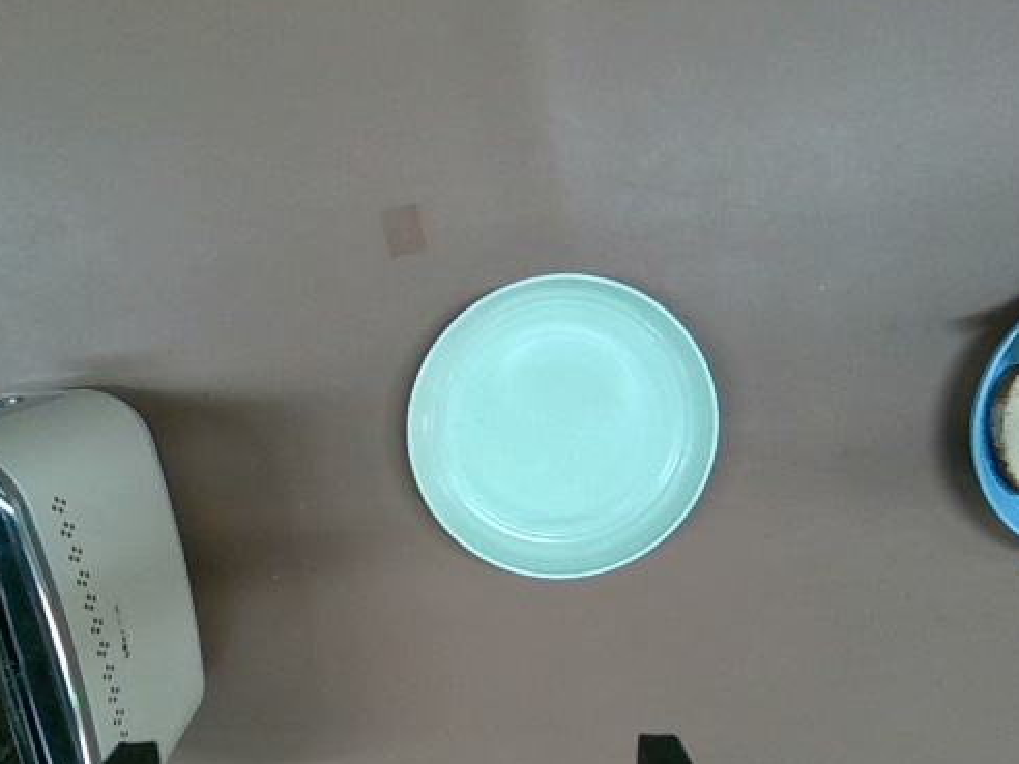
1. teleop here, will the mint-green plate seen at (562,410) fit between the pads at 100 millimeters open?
Nope
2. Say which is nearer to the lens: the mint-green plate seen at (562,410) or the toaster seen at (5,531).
The toaster
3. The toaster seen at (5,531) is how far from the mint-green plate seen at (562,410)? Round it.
13 inches
